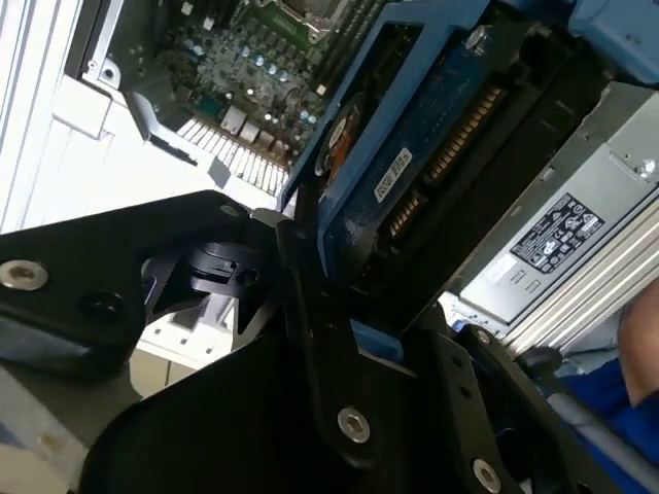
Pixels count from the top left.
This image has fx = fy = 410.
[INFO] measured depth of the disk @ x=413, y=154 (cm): 10.1
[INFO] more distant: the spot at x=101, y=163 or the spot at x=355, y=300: spot at x=101, y=163
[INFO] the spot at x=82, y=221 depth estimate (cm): 7.7
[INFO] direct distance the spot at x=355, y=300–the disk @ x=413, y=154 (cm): 4.0
